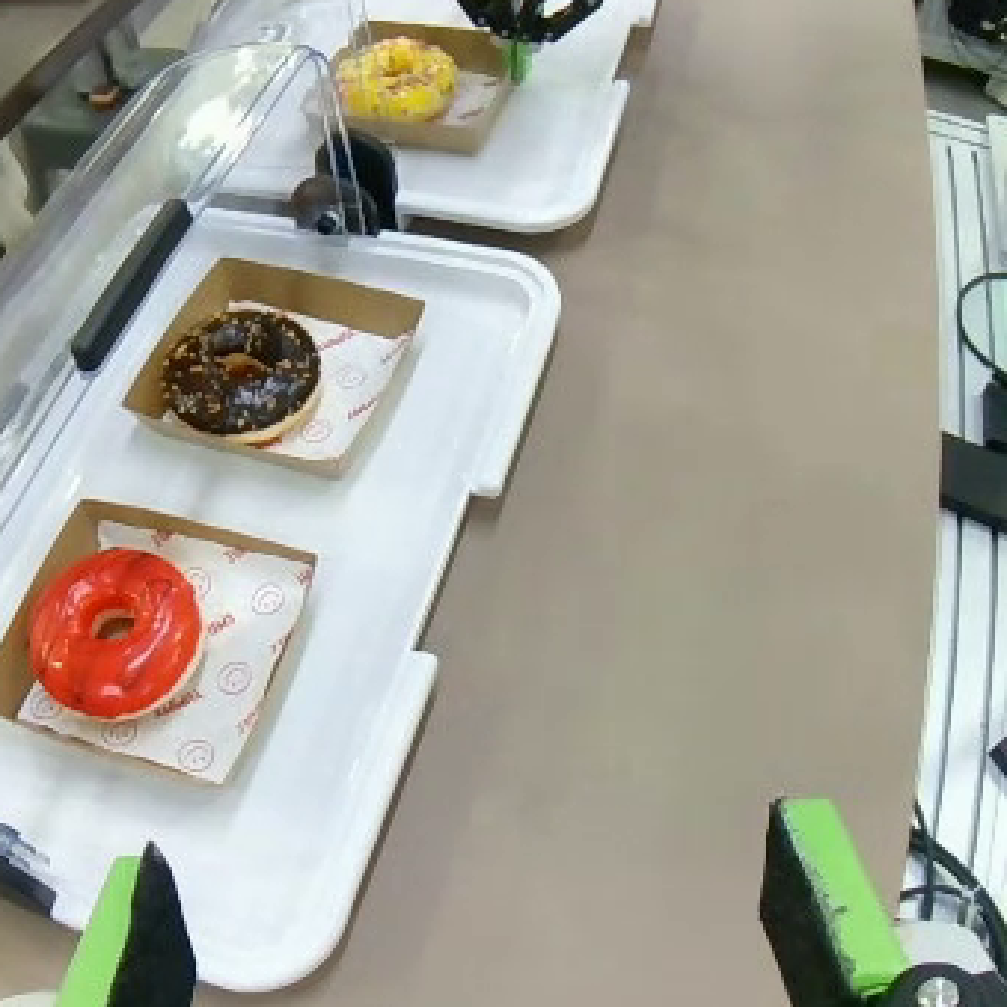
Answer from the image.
Is the chocolate donut at (242, 372) too wide for the jaws at an opening of 210 mm? No
To move the red donut at (117, 625) onto the spot where the chocolate donut at (242, 372) is, which way and how far in camera left/right, up/down and forward/back? In millimeters, please. 54 to the right / 139 up / 80 forward
With the gripper camera fixed, should the white tray at (268, 848) be shifted right or left to centre it horizontally? right
Which way does the white tray at (268, 848) have to go in the picture to reach the red donut at (117, 625)? Up or down? up
